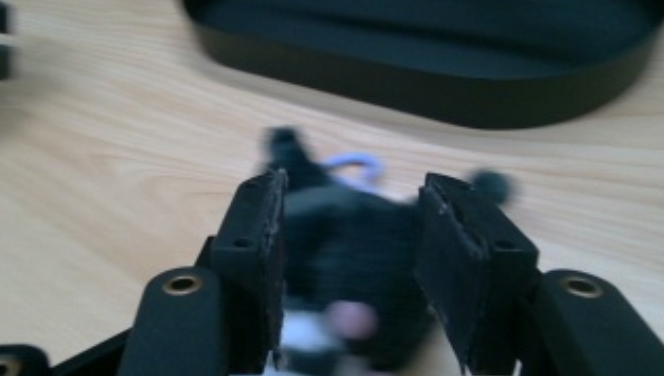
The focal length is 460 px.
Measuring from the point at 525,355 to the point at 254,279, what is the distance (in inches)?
1.74

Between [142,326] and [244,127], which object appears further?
[244,127]

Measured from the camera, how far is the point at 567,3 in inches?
10.55

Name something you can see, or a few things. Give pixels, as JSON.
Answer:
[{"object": "toy", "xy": [343, 229]}]

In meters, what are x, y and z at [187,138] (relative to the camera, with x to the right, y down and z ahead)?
(-0.082, -0.028, 0.257)

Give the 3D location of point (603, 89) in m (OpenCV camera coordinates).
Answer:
(0.118, -0.043, 0.204)

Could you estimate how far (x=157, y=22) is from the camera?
354mm

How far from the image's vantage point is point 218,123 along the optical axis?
0.26 m

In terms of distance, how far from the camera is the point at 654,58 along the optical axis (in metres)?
0.23

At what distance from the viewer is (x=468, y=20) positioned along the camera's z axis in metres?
0.28

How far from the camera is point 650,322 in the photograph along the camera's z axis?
6.03 inches

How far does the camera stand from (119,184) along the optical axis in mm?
243

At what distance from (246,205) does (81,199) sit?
0.639 ft

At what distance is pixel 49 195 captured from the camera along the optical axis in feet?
0.82

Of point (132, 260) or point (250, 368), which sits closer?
point (250, 368)

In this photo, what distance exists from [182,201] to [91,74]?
0.16m

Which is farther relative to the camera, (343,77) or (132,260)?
(343,77)

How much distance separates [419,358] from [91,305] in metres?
0.14
